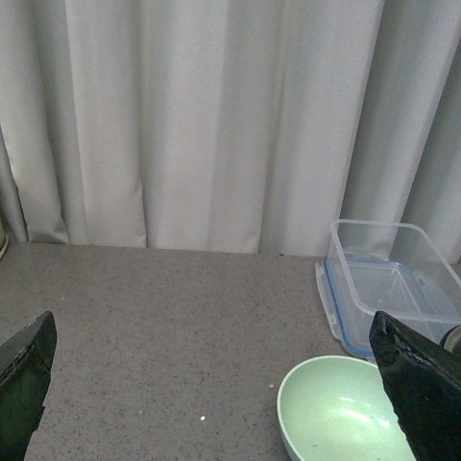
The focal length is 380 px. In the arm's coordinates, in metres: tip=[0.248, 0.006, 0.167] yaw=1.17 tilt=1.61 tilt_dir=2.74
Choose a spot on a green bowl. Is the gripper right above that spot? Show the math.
Green bowl: at (337, 416)
Going straight down, the gripper lands: below the image
Gap right in the image ≈ 0.146 m
Gap up in the image ≈ 0.171 m
Image right, in the arm's axes = (cos(yaw), sin(yaw)) = (cos(1.17), sin(1.17)) = (0.390, 0.921)
Image up, in the arm's axes = (-sin(yaw), cos(yaw)) = (-0.921, 0.390)
Move = gap right × image right + gap up × image up = 0.146 × (0.390, 0.921) + 0.171 × (-0.921, 0.390) = (-0.101, 0.201) m
New position = tip + move = (0.248, 0.006) + (-0.101, 0.201) = (0.147, 0.207) m
Distance to move = √((-0.101)² + 0.201²) = 0.225 m
Lined up (within 0.02 m)? 0.225 ≥ 0.02, so no
